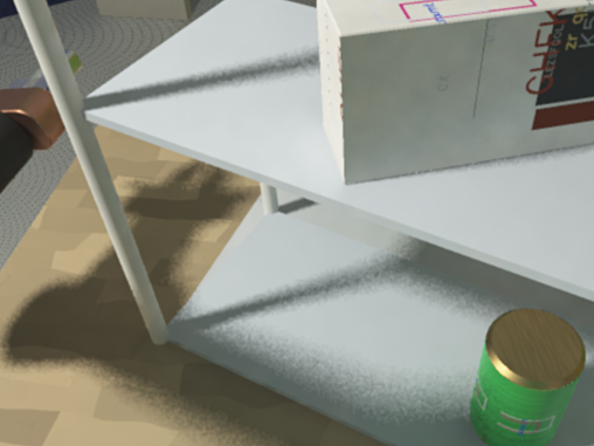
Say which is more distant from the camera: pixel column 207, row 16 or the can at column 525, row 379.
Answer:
Pixel column 207, row 16 is the farther one.
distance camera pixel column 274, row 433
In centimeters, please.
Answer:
Close to 55.8 cm.
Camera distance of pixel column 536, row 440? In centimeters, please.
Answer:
I'd say 49.3 cm.
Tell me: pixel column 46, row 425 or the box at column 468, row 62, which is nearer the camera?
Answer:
Going with the box at column 468, row 62.
